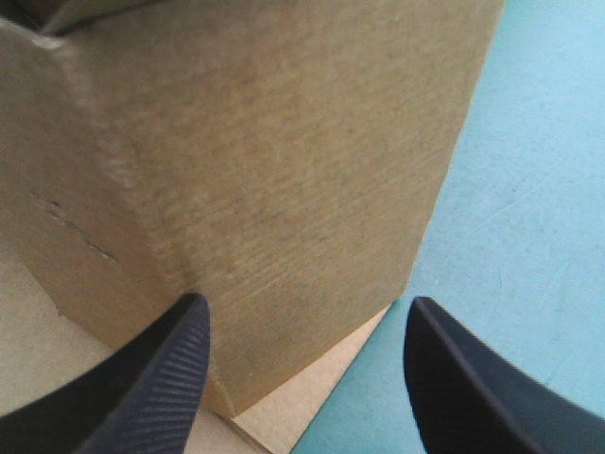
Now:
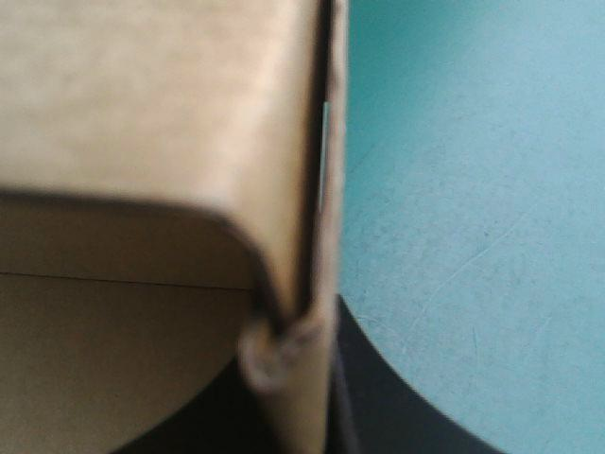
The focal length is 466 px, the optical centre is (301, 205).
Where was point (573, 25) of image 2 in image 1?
[601, 14]
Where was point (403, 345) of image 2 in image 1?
[436, 278]
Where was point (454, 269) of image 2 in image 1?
[484, 217]
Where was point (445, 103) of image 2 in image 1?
[481, 77]
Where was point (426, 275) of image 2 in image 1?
[459, 222]
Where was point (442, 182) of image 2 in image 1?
[476, 144]
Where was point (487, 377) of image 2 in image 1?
[509, 307]
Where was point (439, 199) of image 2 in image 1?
[472, 158]
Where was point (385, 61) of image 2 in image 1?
hidden
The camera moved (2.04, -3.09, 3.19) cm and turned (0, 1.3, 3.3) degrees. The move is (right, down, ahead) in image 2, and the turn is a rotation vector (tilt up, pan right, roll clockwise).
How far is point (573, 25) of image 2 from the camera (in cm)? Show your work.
Same point in image 1: (601, 14)
Lens distortion: small
Corrected for the turn = (601, 14) rotated by (0, -1.3, -3.3) degrees = (575, 0)
Shift in y = 0 - 25 = -25 px
Pixels from centre = 0 - 205 = -205 px
Depth = (focal length * move down - pixels from centre * move ahead) / shift = (466 * (-3.09) - (-205) * 3.19) / (-25) = (-1439.94 - (-653.95)) / (-25) = -785.99 / (-25) = 31.4 cm
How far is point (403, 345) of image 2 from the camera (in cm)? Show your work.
Same point in image 1: (436, 278)
Lens distortion: small
Corrected for the turn = (436, 278) rotated by (0, -1.3, -3.3) degrees = (429, 270)
Shift in y = 270 - 345 = -75 px
Pixels from centre = 270 - 205 = 65 px
Depth = (focal length * move down - pixels from centre * move ahead) / shift = (466 * (-3.09) - 65 * 3.19) / (-75) = (-1439.94 - 207.35) / (-75) = -1647.29 / (-75) = 22.0 cm
